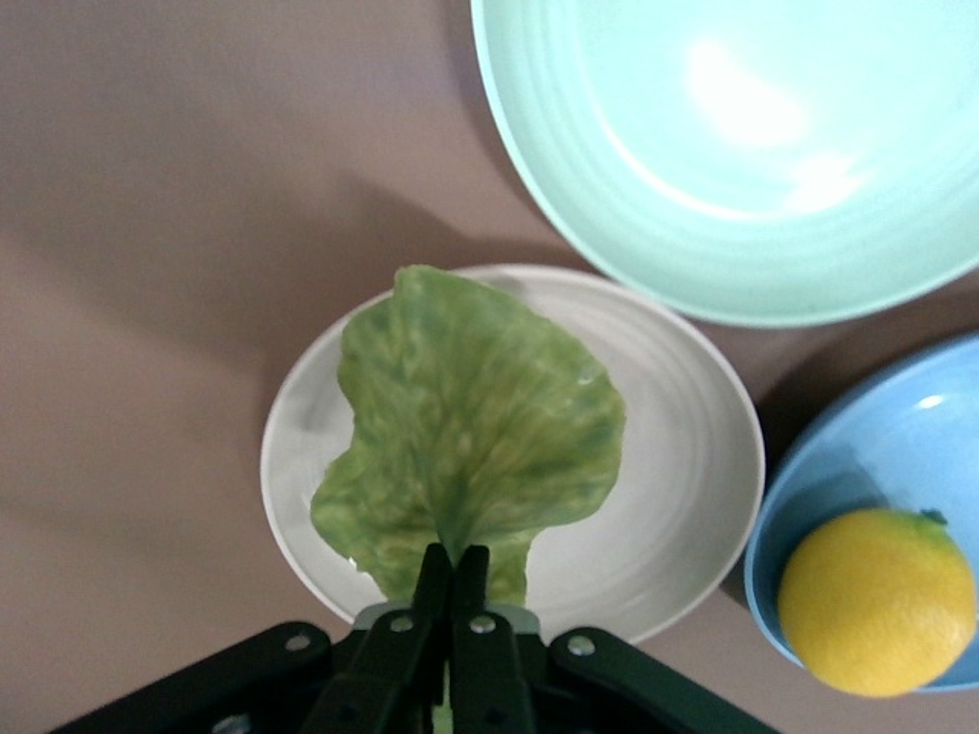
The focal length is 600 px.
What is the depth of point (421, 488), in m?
0.15
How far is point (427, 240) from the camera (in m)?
0.21
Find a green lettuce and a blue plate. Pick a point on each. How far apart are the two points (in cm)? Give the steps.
Green lettuce: pixel (491, 419), depth ≈ 15.0 cm
Blue plate: pixel (895, 444), depth ≈ 24.4 cm
Difference across the image ≈ 16.8 cm
Depth difference = 24.4 - 15.0 = 9.4 cm
Total distance = √(difference across the image² + depth difference²) = √(16.8² + 9.4²) = 19.3 cm
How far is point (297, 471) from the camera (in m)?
0.24
